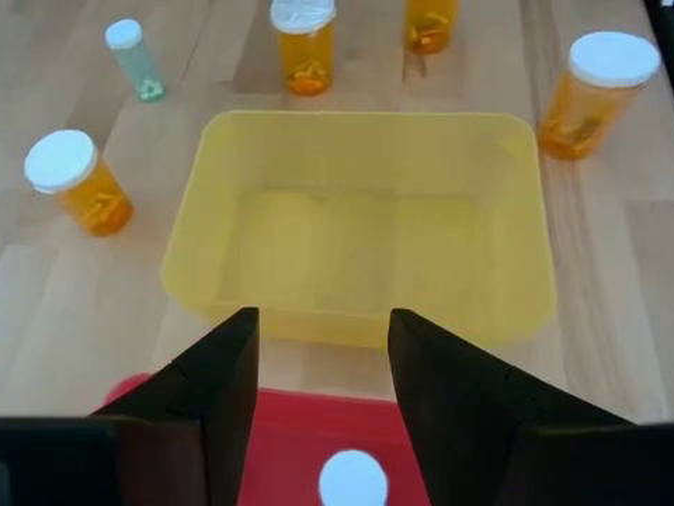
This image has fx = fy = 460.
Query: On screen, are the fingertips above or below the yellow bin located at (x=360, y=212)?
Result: The fingertips appear below the yellow bin located at (x=360, y=212) in the picture.
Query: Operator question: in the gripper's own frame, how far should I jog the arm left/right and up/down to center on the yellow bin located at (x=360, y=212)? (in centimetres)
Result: It's 4.2 centimetres to the right and 2.1 centimetres down in the gripper's frame.
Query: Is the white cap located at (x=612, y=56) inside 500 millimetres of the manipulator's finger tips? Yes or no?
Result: Yes
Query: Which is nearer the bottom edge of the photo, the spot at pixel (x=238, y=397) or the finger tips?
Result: The spot at pixel (x=238, y=397) is nearer the bottom of the photo than the finger tips.
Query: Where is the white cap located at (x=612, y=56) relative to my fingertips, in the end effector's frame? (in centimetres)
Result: Using the gripper's own axes, the move from the fingertips to the white cap located at (x=612, y=56) is 17.7 centimetres to the right, 7.6 centimetres up and 18.3 centimetres forward.
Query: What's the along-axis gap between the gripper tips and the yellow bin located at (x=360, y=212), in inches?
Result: Approximately 8.1 inches.
